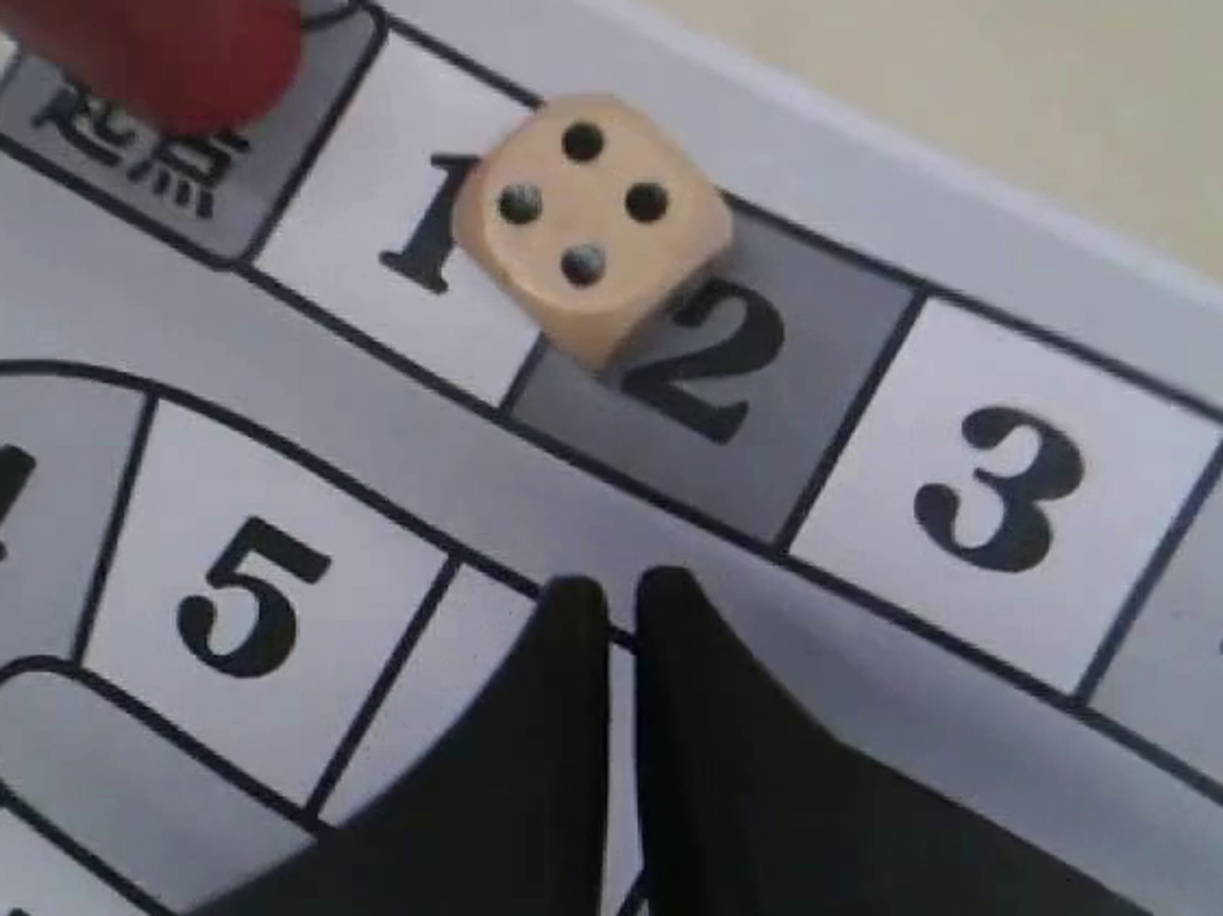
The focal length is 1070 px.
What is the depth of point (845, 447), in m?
0.16
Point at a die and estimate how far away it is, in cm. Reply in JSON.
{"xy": [601, 229], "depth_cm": 13.6}
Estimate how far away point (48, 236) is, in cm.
17.2
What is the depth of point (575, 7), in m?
0.17
